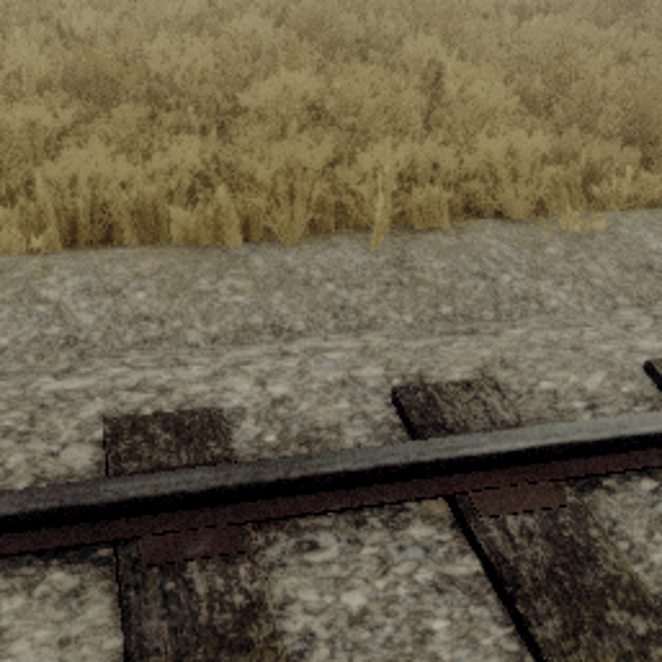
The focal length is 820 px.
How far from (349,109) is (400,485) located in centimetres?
387

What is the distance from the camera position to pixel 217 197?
4.80 m

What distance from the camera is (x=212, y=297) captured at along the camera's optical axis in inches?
165

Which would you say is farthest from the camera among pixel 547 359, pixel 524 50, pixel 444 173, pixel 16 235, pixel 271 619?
pixel 524 50

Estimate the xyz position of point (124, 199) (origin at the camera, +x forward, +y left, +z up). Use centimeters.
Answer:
(484, 127, 81)

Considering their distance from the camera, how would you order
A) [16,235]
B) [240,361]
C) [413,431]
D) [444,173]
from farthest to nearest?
[444,173]
[16,235]
[240,361]
[413,431]

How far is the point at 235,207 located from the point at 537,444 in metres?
2.49

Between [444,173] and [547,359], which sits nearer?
[547,359]

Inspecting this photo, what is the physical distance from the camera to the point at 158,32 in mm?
6800

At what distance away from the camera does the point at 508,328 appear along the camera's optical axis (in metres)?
4.27

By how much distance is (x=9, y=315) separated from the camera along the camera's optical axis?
3857mm

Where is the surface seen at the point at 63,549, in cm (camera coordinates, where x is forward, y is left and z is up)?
(277, 92, -73)

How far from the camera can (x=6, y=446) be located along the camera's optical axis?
3.10 metres

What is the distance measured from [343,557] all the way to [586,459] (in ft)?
3.49

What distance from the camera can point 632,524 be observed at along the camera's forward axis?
3.36 m

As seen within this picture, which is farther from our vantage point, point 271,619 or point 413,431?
point 413,431

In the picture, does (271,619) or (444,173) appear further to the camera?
(444,173)

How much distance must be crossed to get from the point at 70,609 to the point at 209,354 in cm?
140

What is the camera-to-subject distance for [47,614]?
8.73 ft

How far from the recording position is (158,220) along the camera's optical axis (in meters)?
4.98

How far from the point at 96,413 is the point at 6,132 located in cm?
315

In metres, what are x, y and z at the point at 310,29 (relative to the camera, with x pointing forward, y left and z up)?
(7.77, 0.22, 2.94)

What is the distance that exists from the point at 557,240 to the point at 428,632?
2.87 metres
